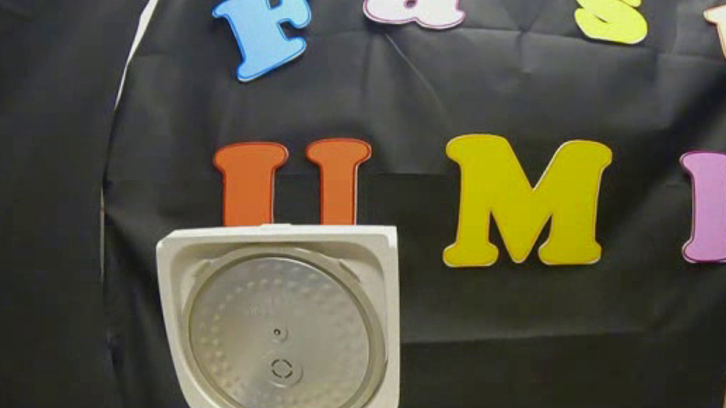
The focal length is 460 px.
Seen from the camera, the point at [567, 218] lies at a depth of 803 mm.
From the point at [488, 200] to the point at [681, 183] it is 424 mm.
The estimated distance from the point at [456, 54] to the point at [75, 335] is 975 mm.
